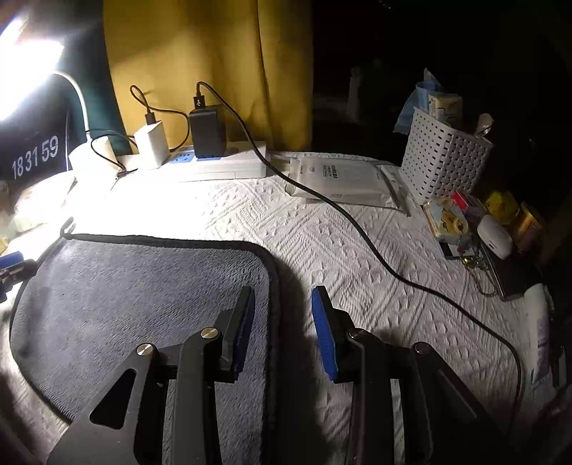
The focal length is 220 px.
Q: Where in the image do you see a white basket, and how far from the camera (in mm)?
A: column 443, row 161, 200 millimeters
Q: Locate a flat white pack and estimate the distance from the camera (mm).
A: column 343, row 179, 249 millimeters
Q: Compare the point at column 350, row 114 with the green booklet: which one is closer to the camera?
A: No green booklet in view, so I can't say.
